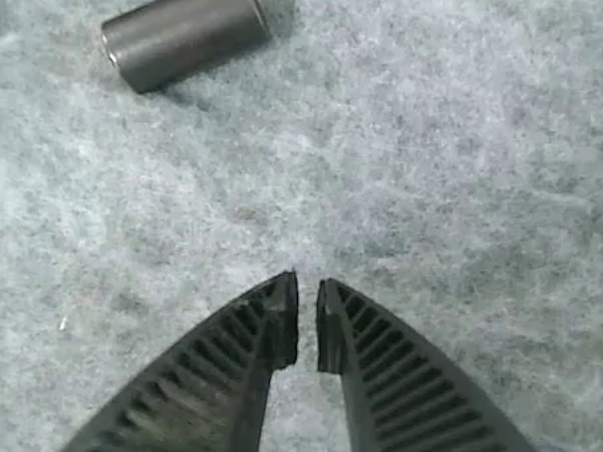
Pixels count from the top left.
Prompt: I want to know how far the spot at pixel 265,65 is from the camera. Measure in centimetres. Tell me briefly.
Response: Close to 15.3cm.

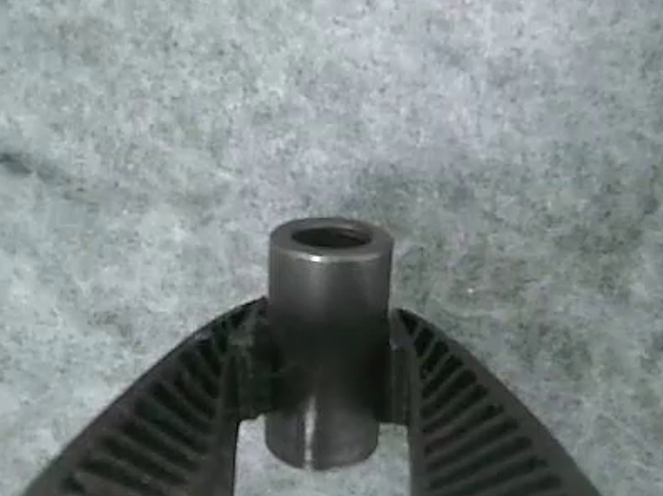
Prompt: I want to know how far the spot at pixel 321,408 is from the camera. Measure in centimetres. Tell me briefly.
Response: Close to 11.9cm.

